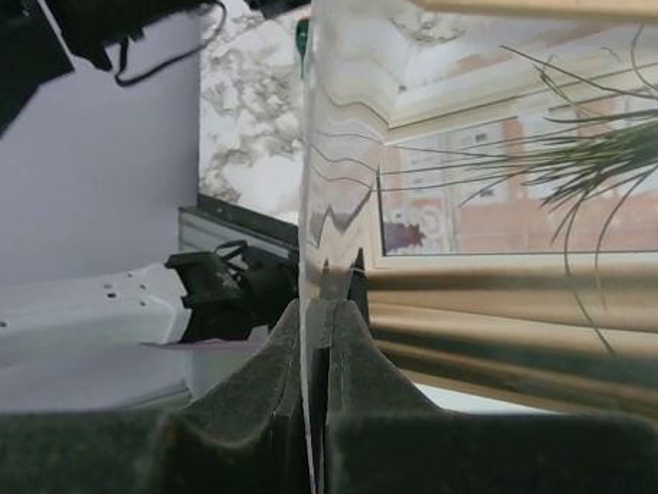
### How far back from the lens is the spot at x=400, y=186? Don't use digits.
Twenty inches

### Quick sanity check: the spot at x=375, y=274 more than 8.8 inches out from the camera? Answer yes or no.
Yes

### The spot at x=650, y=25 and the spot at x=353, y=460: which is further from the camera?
The spot at x=650, y=25

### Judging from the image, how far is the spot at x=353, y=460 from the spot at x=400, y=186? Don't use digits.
Nineteen inches

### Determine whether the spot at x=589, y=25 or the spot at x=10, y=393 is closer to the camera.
The spot at x=589, y=25

